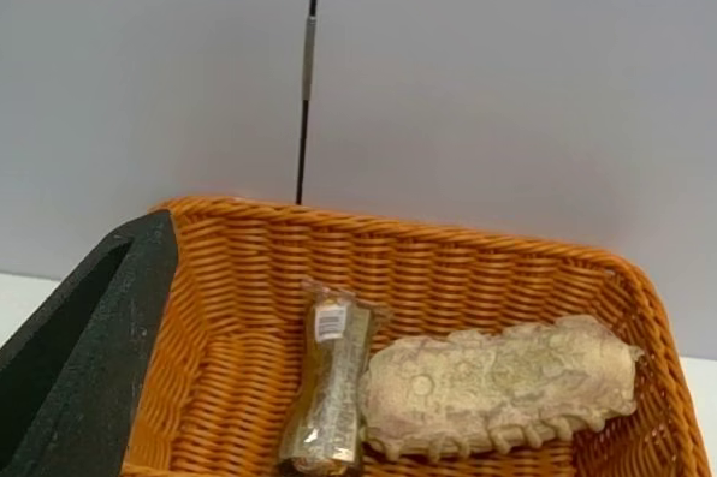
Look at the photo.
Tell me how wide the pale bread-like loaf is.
Best guess: 61 millimeters.
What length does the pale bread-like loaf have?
It's about 142 millimeters long.
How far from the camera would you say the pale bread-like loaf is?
Its depth is about 415 millimeters.
